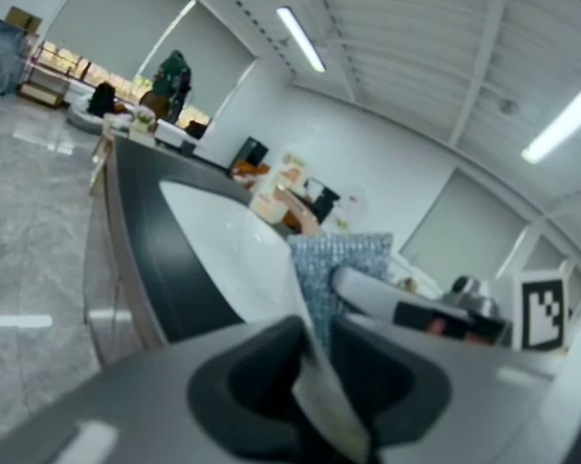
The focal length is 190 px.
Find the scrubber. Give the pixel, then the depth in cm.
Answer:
(340, 266), 15.4 cm

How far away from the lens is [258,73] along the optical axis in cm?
323.7

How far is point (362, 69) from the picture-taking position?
7.444ft

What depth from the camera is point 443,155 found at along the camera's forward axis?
2.429 m

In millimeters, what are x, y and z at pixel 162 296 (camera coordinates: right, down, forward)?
(-127, 65, 175)

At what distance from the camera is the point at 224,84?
10.300 ft

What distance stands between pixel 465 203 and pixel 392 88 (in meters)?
2.132

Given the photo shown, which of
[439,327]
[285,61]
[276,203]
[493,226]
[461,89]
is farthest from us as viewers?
[285,61]

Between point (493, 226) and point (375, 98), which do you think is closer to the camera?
point (493, 226)

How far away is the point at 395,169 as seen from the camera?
9.111ft

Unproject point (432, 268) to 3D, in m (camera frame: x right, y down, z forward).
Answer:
(2.146, 0.588, 2.506)

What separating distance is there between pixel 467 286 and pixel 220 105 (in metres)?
4.440

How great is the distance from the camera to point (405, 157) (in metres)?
2.705

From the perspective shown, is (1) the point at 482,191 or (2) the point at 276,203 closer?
(2) the point at 276,203

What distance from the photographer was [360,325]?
0.299 feet

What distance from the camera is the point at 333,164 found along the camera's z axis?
127.81 inches

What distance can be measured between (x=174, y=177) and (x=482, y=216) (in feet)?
11.986

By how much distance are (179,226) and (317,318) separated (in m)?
0.249
